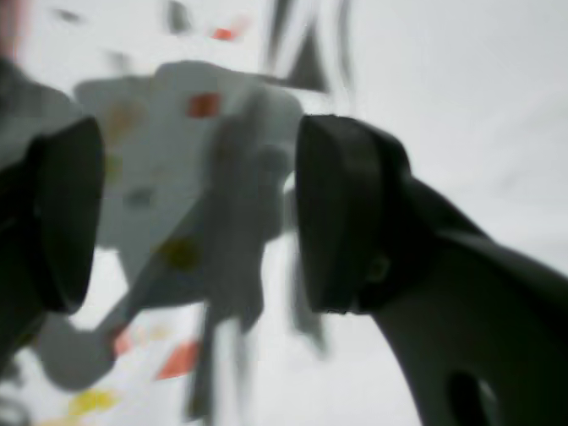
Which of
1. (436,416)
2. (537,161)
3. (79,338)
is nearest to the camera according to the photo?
(436,416)

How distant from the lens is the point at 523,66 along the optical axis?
0.600 feet

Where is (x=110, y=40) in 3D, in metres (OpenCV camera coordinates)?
(-0.048, -0.048, 0.119)

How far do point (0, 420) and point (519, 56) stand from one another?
0.696 ft

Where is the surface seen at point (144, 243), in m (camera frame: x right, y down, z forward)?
(-0.041, 0.009, 0.132)

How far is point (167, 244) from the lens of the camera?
5.33 inches

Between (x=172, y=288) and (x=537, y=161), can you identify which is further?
(x=537, y=161)

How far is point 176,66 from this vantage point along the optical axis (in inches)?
5.03

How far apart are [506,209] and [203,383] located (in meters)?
0.129

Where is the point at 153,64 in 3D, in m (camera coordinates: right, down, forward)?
(-0.037, -0.042, 0.125)

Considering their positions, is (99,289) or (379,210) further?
(99,289)

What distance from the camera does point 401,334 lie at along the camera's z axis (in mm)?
85

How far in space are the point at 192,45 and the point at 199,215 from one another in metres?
0.051

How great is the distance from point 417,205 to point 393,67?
9.5 centimetres

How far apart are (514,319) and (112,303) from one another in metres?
0.106

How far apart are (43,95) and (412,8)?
12.2cm

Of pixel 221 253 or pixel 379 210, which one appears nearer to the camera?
pixel 379 210

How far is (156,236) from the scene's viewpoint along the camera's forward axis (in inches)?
5.26

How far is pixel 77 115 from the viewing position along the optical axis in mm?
118

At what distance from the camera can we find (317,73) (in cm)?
14.7

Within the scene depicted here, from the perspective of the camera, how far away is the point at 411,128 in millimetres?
165

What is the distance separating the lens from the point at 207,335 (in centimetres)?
14.6

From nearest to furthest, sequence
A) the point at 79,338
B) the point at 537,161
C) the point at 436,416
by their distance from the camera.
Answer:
the point at 436,416 → the point at 79,338 → the point at 537,161
